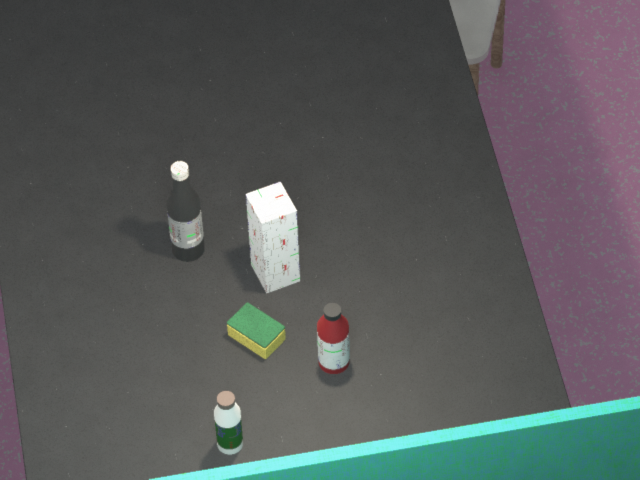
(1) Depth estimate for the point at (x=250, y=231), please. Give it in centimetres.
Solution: 435 cm.
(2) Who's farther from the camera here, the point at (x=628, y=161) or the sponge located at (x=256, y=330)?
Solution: The point at (x=628, y=161).
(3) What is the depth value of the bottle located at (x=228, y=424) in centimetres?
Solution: 412 cm.
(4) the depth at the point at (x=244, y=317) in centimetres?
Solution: 433 cm.
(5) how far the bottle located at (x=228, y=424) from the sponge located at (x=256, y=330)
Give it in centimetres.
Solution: 24 cm.
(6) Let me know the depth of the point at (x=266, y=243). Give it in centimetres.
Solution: 429 cm.
